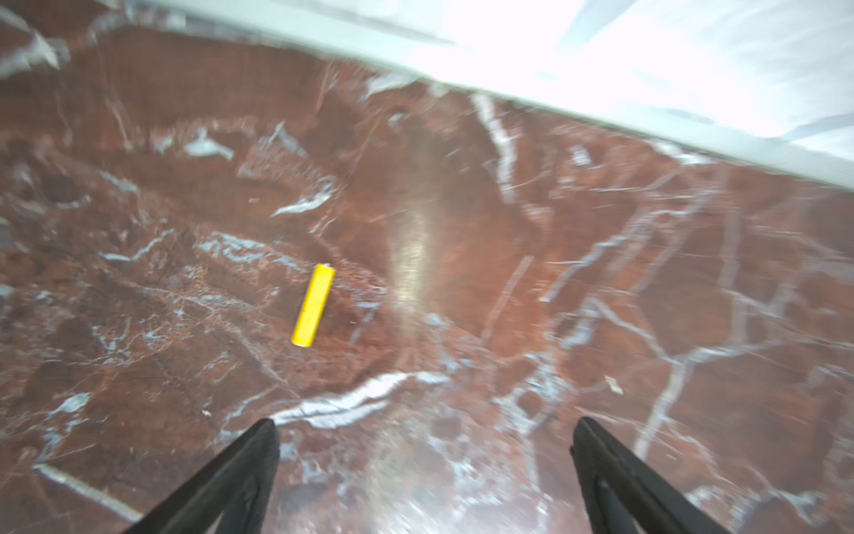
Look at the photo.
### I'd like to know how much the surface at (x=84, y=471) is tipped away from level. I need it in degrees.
about 0°

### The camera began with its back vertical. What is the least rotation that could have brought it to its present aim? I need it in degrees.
about 82°

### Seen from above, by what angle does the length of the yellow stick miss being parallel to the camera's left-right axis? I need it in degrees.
about 71°

